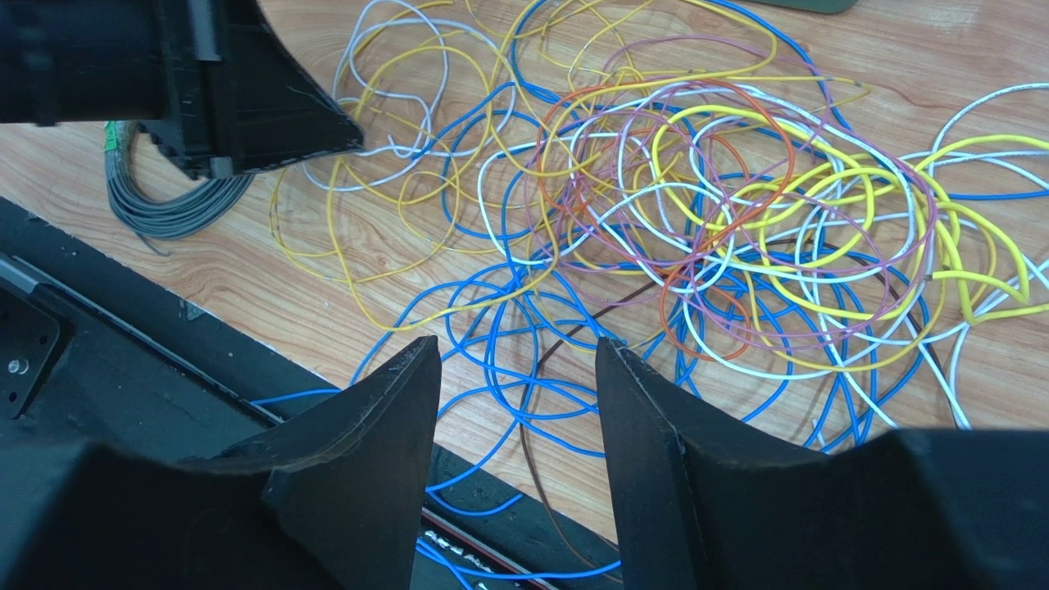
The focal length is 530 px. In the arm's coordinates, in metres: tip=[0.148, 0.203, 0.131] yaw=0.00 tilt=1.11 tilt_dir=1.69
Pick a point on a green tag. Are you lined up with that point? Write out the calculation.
Green tag: at (115, 144)
Where the gripper would land if it went straight down: (576, 376)
Gap right in the picture ≈ -0.303 m
Gap up in the picture ≈ 0.158 m
Picture right, in the arm's axes = (cos(yaw), sin(yaw)) = (cos(0.00), sin(0.00)) = (1.000, 0.000)
Picture up, in the arm's axes = (-sin(yaw), cos(yaw)) = (0.000, 1.000)
Move = gap right * picture right + gap up * picture up = -0.303 * (1.000, 0.000) + 0.158 * (0.000, 1.000) = (-0.303, 0.158) m
Goal = tip + move = (0.148, 0.203) + (-0.303, 0.158) = (-0.155, 0.361) m
Distance to move = sqrt((-0.303)^2 + 0.158^2) = 0.342 m
Lined up (within 0.02 m)? 0.342 >= 0.02, so no
